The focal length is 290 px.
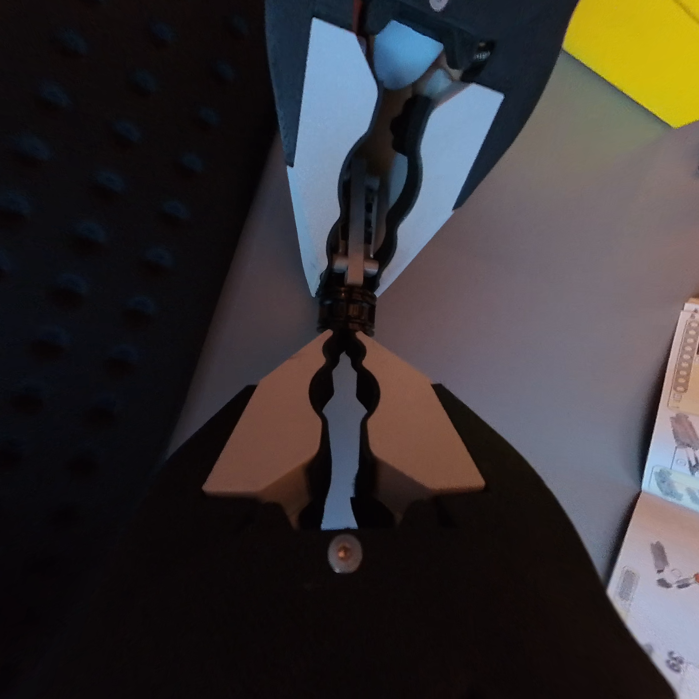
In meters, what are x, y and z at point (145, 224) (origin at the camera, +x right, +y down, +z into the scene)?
(-0.084, -0.051, 0.121)

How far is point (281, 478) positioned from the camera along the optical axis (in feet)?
0.217

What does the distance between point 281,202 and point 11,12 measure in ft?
0.349

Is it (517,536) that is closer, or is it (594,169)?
(517,536)

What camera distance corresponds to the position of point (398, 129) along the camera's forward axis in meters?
0.143

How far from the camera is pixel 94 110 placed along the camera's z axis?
0.113m

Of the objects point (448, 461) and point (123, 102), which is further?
point (123, 102)

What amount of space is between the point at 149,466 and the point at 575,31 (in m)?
0.362

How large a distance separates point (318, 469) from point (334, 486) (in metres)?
0.117

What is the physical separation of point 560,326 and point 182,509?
0.261 m

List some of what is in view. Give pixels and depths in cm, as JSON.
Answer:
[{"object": "open instruction booklet", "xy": [673, 492], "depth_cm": 24.4}, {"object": "yellow box", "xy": [643, 56], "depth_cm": 19.9}]

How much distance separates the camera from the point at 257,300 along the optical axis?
0.511 feet

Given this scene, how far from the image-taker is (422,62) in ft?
0.371

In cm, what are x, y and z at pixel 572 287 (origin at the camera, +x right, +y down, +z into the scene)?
(17.2, -4.8, 22.7)

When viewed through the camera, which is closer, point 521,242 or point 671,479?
point 521,242

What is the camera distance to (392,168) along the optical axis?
0.173 metres

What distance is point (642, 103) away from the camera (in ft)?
0.763

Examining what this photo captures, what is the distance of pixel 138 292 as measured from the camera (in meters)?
0.121
